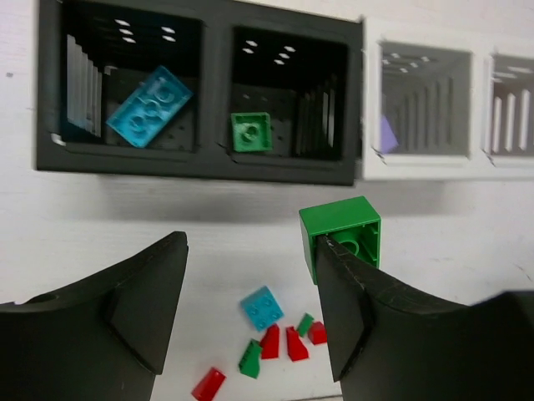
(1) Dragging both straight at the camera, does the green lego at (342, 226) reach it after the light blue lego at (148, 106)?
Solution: no
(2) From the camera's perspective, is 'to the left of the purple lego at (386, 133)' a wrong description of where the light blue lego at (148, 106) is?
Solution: no
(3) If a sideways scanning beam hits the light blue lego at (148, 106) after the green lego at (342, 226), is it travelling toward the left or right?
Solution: left
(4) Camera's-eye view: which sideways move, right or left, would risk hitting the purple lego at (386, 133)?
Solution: right
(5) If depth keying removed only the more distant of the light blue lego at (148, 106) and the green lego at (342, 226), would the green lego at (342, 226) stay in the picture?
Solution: yes
